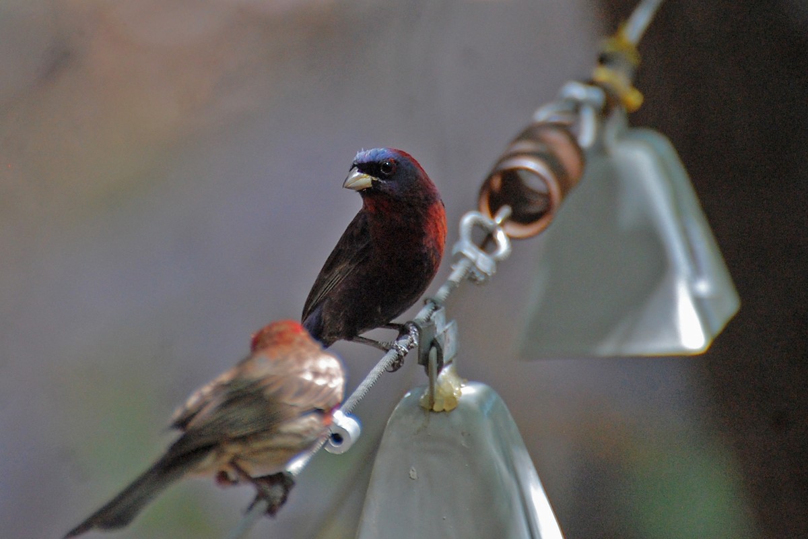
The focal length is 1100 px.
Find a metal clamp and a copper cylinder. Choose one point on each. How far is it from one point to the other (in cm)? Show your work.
Metal clamp: pixel (576, 110), depth ~ 61.6 cm
Copper cylinder: pixel (532, 178), depth ~ 58.7 cm
Difference across the image ~ 4.9 cm
Depth difference = 61.6 - 58.7 = 2.9 cm
Straight-line distance = sqrt(difference across the image**2 + depth difference**2) = sqrt(4.9**2 + 2.9**2) = 5.7 cm
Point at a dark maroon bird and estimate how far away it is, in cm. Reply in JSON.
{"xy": [380, 248], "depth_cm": 49.6}
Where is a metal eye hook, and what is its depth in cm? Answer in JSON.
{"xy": [475, 250], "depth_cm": 53.1}
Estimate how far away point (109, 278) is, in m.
0.445
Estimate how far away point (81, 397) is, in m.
0.431
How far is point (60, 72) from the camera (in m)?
0.446
